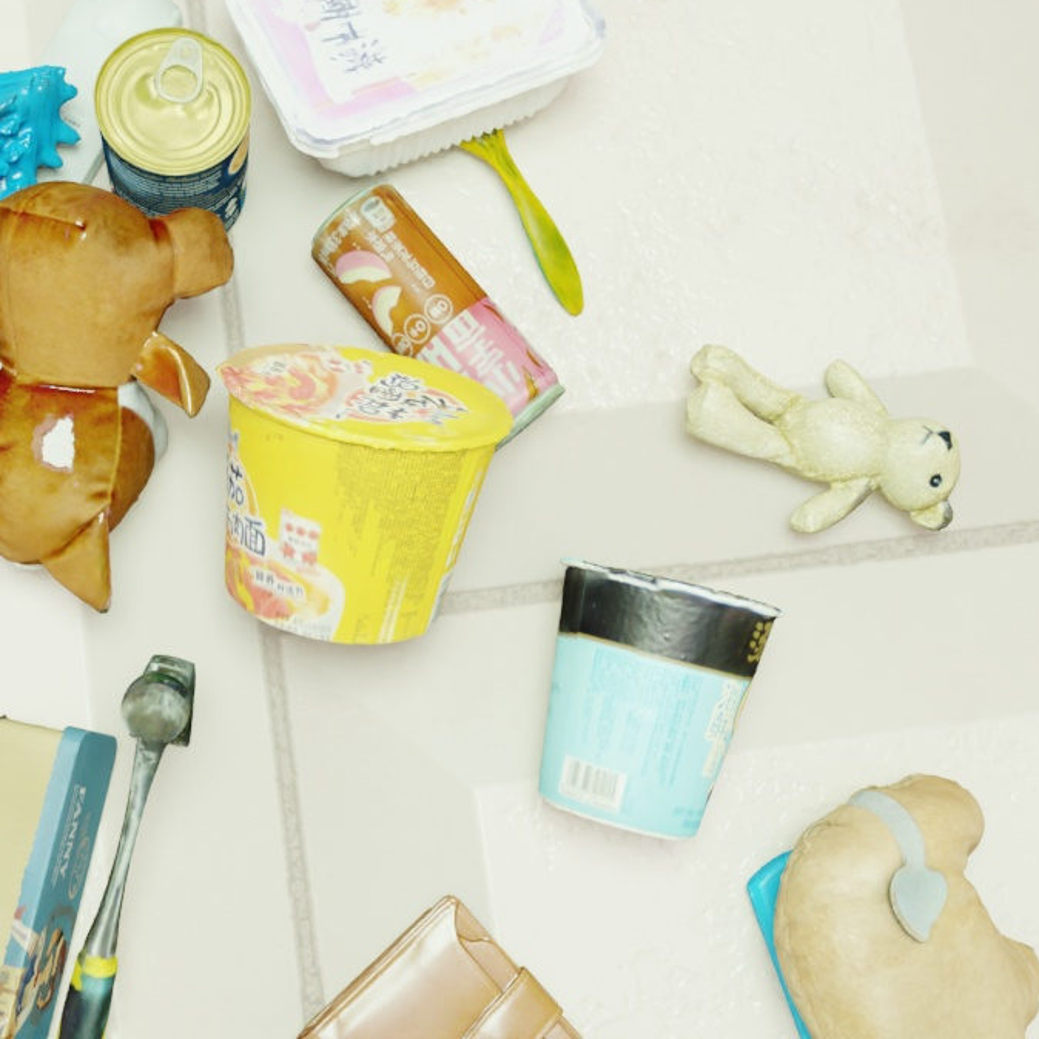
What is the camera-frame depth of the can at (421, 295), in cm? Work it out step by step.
Edges: (338, 207), (528, 425)
Actual span parallel to the image plane ≈ 15.2 cm
Apparent span = √((528 − 338)² + (425 − 207)²) = 289 px
Focal length ≈ 1410 px
Distance from the camera = focal length × actual span / apparent span = 1410 × 15.2 / 289 = 74.2 cm
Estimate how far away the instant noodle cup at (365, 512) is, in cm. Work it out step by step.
Edges: (365, 349), (365, 645)
Actual span parallel to the image plane ≈ 14.2 cm
Apparent span = 645 − 349 = 296 px
Distance from the camera = focal length × actual span / apparent span = 1410 × 14.2 / 296 = 67.6 cm
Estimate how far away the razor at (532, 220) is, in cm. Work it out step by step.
Edges: (472, 137), (583, 312)
Actual span parallel to the image plane ≈ 11.3 cm
Apparent span = √((583 − 472)² + (312 − 137)²) = 207 px
Distance from the camera = focal length × actual span / apparent span = 1410 × 11.3 / 207 = 77.0 cm
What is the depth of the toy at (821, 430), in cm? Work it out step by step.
Edges: (685, 430), (960, 465)
Actual span parallel to the image plane ≈ 14.4 cm
Apparent span = √((960 − 685)² + (465 − 430)²) = 277 px
Distance from the camera = focal length × actual span / apparent span = 1410 × 14.4 / 277 = 73.3 cm
